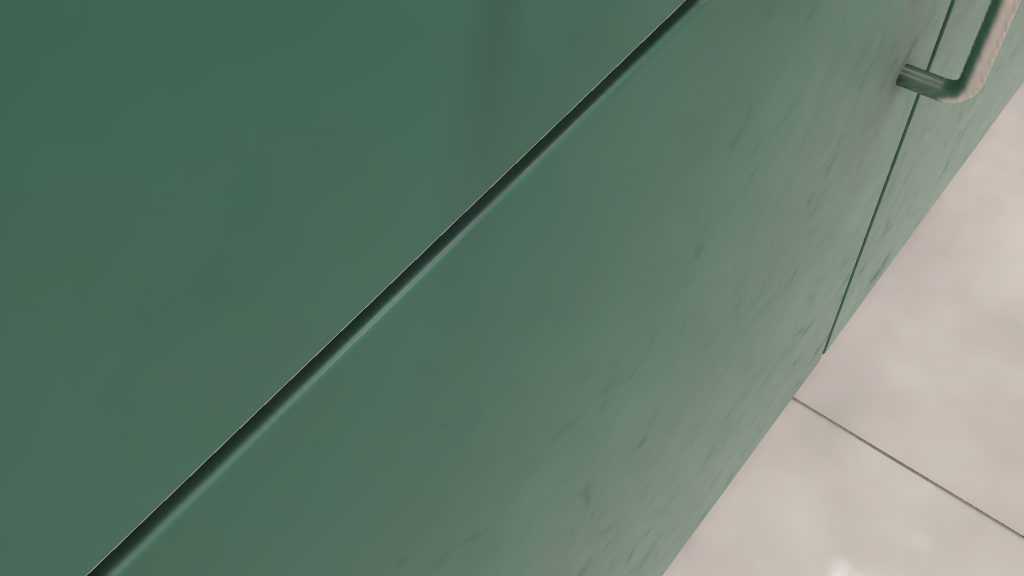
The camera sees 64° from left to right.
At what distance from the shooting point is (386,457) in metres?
0.21

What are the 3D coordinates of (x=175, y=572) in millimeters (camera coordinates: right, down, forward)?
(-68, 58, 166)

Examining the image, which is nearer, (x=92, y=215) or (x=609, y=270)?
(x=92, y=215)

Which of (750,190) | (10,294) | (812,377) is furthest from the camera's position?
(812,377)

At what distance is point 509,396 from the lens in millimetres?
252

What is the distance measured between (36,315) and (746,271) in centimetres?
33.9

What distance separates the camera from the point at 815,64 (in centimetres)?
32.1

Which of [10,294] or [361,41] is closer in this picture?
[10,294]

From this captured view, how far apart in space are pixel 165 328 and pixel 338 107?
0.150ft

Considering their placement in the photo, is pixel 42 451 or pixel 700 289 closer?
pixel 42 451

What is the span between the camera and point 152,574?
0.16 metres

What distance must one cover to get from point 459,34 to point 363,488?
0.12 metres

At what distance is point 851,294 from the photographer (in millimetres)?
726

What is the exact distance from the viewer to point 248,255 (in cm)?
13.8

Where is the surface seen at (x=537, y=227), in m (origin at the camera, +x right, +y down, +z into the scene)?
(0.007, -0.016, 0.211)

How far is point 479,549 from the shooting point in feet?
0.99

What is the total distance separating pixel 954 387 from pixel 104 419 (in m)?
0.91

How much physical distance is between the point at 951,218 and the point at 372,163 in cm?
100.0

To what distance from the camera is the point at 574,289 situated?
25.0 cm

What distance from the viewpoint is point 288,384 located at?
17.0 cm

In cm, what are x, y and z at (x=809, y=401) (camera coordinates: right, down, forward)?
(31.9, 12.2, 87.6)

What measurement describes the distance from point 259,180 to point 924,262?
0.97 metres

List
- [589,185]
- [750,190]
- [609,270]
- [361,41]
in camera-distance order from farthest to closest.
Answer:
[750,190] > [609,270] > [589,185] > [361,41]
